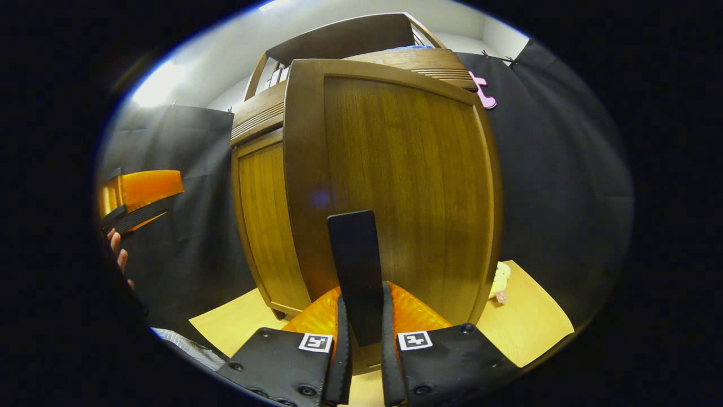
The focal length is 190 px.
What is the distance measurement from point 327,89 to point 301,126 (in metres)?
0.048

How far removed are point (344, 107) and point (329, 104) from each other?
12mm

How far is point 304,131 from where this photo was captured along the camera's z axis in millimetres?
109

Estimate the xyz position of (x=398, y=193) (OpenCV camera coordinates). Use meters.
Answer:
(0.029, -0.013, 0.142)

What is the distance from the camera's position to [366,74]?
0.393ft

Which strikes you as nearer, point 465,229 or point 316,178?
point 316,178

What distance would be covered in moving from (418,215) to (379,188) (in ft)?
0.145

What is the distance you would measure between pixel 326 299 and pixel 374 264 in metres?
0.044

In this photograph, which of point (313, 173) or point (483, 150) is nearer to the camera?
point (313, 173)

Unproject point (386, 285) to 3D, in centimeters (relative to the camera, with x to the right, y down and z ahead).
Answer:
(1.7, 6.3, 11.9)

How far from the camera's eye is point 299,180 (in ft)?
0.364

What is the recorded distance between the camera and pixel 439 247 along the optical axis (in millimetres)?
161

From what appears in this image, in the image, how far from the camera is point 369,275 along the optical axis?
102 millimetres

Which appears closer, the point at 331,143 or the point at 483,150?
the point at 331,143

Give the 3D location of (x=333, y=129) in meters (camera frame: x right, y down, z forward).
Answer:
(-0.021, -0.065, 0.121)

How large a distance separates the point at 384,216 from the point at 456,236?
8.6 centimetres

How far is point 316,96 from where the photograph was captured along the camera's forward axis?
110mm

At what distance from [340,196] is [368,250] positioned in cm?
4.8

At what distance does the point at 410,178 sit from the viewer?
0.471 ft

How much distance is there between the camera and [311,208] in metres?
0.116

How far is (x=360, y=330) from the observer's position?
0.100 meters
